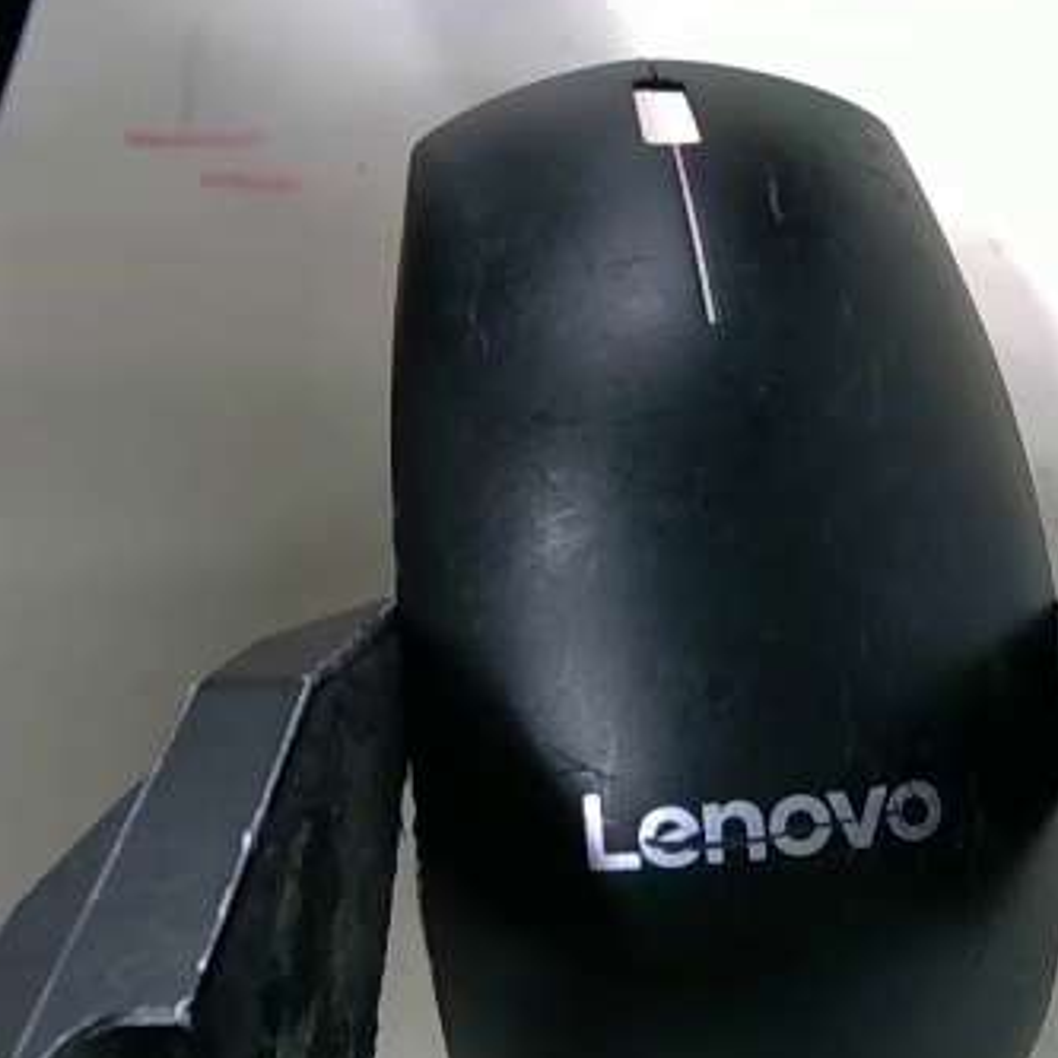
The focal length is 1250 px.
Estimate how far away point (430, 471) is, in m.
0.10
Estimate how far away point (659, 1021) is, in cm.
8.4
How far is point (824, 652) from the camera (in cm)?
8.8
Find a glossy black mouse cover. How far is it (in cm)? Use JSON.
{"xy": [738, 767], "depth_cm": 8.5}
